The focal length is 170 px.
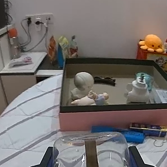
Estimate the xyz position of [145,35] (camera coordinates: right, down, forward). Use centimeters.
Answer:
(52.4, -42.7, 138.9)

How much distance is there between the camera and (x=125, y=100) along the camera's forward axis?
0.408m

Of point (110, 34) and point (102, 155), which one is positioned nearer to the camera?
point (102, 155)

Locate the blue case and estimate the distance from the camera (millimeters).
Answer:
[134, 137], 298 millimeters

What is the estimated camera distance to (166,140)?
0.300 m

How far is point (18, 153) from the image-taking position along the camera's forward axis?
0.882ft

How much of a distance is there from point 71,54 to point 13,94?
56.1cm

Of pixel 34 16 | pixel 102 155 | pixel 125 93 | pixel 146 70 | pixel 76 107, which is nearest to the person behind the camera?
pixel 102 155

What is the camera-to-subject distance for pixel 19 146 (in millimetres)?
283

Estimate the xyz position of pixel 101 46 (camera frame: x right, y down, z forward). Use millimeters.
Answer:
(155, -320, 1465)

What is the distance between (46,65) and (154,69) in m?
0.979

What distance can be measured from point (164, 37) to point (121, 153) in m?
1.524

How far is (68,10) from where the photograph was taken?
1.328m

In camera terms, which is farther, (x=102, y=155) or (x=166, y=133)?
(x=166, y=133)

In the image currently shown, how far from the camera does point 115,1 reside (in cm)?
127.1

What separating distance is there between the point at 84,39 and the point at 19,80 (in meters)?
0.634

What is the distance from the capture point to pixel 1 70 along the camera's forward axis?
4.021 feet

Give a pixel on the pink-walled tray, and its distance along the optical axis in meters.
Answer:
(122, 115), 0.314 meters

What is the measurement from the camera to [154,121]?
1.070 ft
